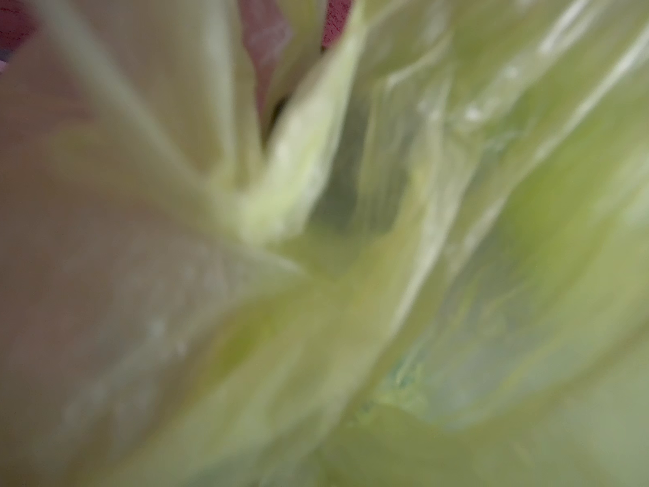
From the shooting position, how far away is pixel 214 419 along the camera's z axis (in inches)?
1.87

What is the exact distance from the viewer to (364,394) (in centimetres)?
5.6

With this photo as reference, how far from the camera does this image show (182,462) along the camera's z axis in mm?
61

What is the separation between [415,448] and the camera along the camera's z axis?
0.07 meters

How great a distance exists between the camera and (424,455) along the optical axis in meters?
0.07

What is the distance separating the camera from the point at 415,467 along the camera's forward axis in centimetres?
6.4
